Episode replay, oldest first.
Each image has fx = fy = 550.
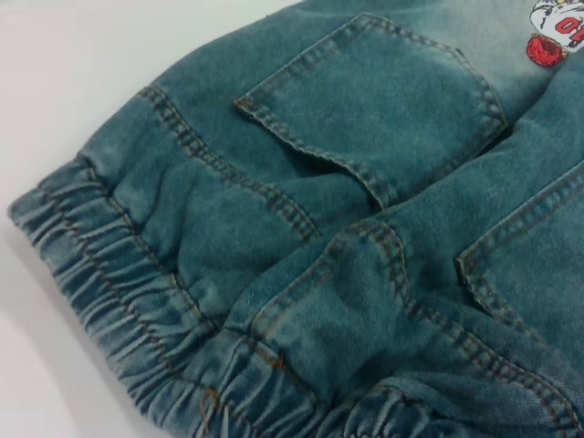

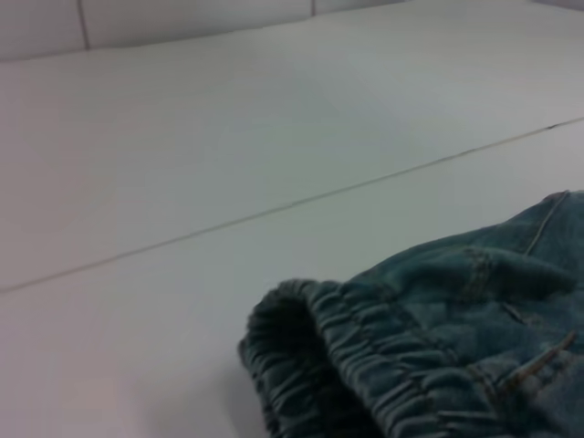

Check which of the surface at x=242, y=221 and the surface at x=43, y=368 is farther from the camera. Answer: surface at x=242, y=221
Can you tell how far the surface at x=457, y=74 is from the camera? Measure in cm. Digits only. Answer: 69.2
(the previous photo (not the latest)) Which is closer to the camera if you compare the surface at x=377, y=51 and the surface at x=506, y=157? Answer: surface at x=506, y=157
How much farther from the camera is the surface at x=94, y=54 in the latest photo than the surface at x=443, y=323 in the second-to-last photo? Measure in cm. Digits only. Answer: 59.6
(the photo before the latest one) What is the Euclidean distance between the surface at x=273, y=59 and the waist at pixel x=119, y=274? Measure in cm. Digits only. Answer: 15.6
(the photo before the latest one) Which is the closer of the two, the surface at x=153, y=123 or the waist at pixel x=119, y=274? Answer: waist at pixel x=119, y=274
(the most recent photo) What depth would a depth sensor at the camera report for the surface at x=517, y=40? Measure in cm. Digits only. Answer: 82.6
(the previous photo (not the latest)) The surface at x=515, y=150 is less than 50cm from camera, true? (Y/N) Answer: Y
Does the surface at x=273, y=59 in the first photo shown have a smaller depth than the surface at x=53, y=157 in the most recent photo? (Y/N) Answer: Y
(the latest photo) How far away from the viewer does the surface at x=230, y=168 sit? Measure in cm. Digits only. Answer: 48.4
